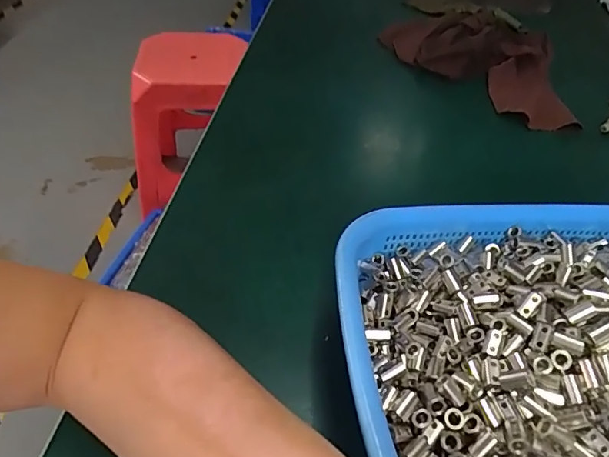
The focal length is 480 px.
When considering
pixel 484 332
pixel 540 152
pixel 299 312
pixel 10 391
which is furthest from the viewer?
pixel 540 152

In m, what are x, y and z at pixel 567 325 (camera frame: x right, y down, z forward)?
(0.141, 0.052, 0.260)

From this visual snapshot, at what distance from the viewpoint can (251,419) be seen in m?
0.19

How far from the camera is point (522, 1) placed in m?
0.86

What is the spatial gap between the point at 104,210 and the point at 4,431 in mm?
747

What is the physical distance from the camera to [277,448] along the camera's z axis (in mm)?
178

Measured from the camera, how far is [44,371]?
0.24 meters

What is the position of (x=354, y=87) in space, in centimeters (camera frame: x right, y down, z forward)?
(6.9, -19.6, 66.1)

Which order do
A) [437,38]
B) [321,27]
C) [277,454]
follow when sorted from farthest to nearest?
1. [321,27]
2. [437,38]
3. [277,454]

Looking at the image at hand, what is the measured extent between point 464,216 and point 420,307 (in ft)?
0.26

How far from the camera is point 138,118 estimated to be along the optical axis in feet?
4.06

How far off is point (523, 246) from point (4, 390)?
31.1 cm

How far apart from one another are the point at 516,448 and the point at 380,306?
0.10 meters

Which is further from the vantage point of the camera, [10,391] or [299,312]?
[299,312]

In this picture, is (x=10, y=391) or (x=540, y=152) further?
(x=540, y=152)

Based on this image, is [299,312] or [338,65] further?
[338,65]

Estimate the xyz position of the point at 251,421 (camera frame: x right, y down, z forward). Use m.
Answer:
(-0.020, 0.074, 0.190)

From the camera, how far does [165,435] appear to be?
202 mm

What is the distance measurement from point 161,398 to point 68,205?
1599 millimetres

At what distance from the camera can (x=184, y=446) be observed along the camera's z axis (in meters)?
0.19

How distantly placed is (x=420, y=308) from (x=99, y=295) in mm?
182

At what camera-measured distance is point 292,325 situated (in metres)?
0.35

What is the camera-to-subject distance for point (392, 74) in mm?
692
